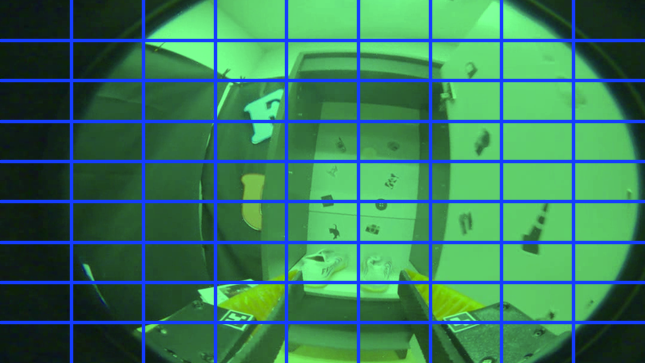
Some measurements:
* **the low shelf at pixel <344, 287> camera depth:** 0.347 m
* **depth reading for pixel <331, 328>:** 0.384 m
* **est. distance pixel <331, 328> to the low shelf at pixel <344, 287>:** 0.217 m
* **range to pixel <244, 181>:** 0.894 m
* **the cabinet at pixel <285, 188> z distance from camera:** 0.434 m
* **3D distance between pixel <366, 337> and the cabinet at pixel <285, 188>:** 0.503 m
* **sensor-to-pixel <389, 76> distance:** 0.421 m
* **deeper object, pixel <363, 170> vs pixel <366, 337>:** pixel <363, 170>
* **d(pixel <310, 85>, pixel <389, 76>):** 0.228 m
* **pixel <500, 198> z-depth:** 0.168 m
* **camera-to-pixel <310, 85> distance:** 0.508 m
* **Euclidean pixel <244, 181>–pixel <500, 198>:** 0.953 m
